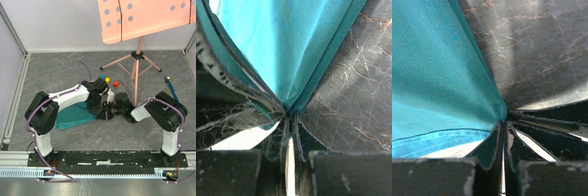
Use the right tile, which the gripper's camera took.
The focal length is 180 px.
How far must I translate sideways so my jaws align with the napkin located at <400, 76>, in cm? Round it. left: 8
